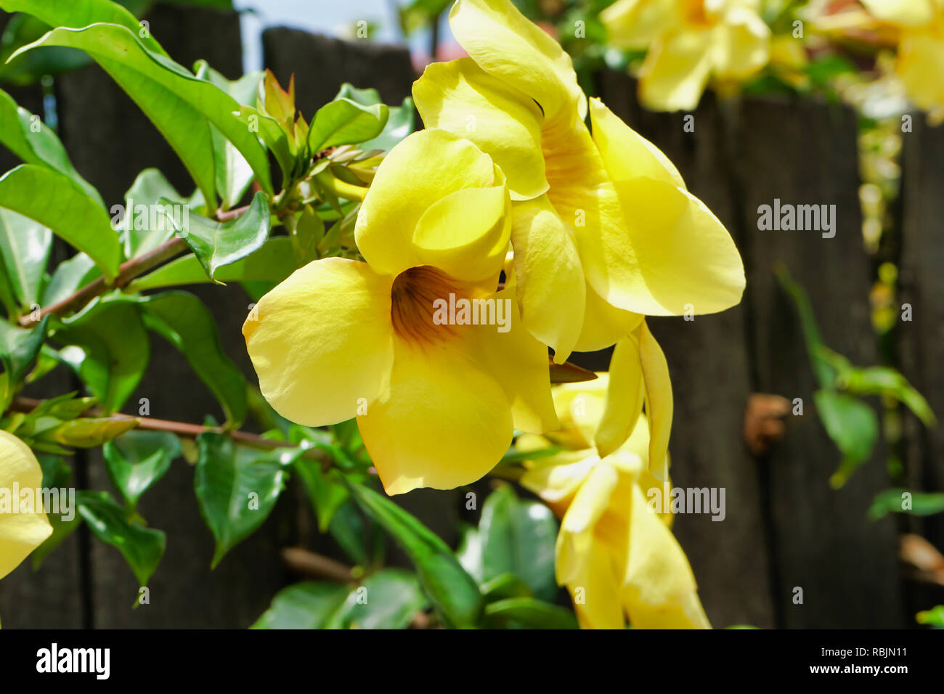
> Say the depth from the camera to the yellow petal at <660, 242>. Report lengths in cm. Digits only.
25.1
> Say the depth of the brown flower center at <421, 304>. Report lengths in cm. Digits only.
26.0
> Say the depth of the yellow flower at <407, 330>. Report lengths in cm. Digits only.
25.0
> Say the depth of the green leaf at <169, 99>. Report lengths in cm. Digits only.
28.9
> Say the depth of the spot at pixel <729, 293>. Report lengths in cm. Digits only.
24.8
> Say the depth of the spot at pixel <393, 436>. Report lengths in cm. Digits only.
23.3
